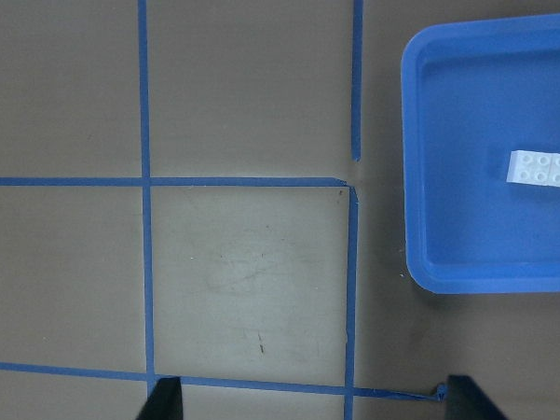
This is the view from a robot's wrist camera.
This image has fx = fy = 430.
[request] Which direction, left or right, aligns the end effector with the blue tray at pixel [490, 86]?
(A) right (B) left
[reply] A
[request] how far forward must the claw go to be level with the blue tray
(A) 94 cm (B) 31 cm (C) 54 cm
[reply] B
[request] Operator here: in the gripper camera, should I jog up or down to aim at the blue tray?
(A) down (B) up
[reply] B
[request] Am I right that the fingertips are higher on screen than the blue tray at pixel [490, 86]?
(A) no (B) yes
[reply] A
